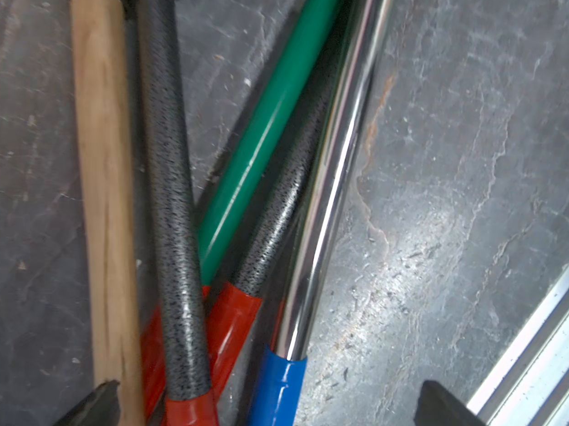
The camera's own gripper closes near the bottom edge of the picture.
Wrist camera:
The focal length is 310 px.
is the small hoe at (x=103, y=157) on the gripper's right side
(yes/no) no
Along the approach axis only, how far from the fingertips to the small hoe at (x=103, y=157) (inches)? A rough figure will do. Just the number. 4
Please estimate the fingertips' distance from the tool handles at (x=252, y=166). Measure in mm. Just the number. 123
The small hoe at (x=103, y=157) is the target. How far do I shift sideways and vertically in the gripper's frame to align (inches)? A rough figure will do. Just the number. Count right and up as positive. -3, 2
